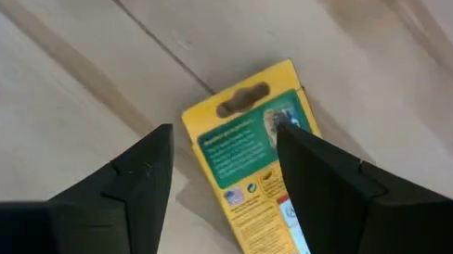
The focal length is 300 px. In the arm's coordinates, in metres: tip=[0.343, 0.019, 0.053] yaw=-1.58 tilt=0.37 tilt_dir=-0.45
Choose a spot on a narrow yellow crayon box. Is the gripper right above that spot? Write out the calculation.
Narrow yellow crayon box: at (233, 133)
Spot straight below the gripper: (205, 118)
Gap right in the picture ≈ 0.016 m
Gap up in the picture ≈ -0.010 m
Picture right, in the arm's axes = (cos(yaw), sin(yaw)) = (cos(-1.58), sin(-1.58)) = (-0.009, -1.000)
Picture up, in the arm's axes = (-sin(yaw), cos(yaw)) = (1.000, -0.009)
Move = gap right * picture right + gap up * picture up = 0.016 * (-0.009, -1.000) + (-0.010) * (1.000, -0.009) = (-0.010, -0.016) m
New position = tip + move = (0.343, 0.019) + (-0.010, -0.016) = (0.333, 0.003) m
Length of the move = sqrt((-0.010)^2 + (-0.016)^2) = 0.019 m
Lined up (within 0.02 m)? 0.019 < 0.02, so yes
